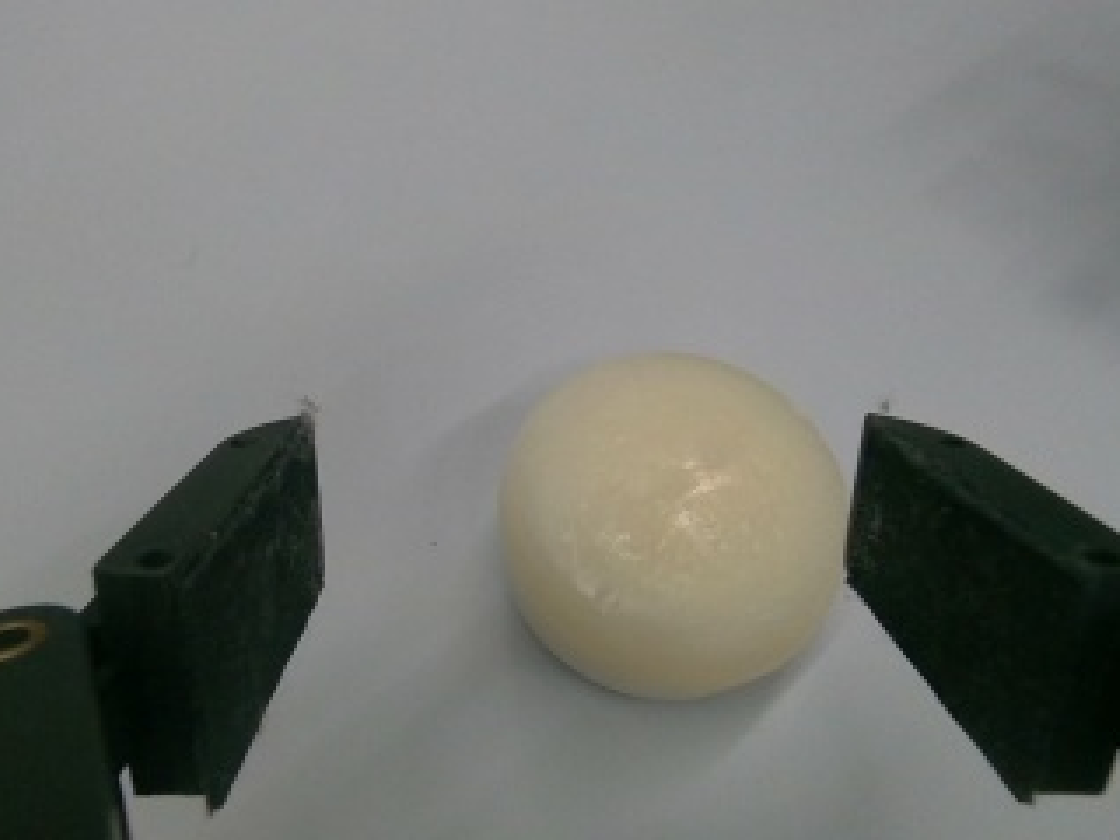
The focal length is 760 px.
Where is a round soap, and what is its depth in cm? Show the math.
Location: (673, 491)
Endpoints: (673, 355), (673, 698)
Span in the image = 698 − 355 = 343 px
Actual span ≈ 6.7 cm
Depth = focal length × actual span / span in the image = 760 × 6.7 / 343 = 14.8 cm
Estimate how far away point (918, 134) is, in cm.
26.1
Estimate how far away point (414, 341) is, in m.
0.201
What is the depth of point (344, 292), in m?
0.210
